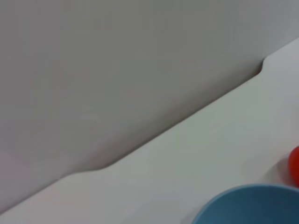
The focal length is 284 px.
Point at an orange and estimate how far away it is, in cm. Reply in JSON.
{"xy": [295, 166], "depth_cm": 33.0}
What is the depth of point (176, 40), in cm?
36.4
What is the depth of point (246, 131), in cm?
39.9
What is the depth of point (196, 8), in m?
0.36
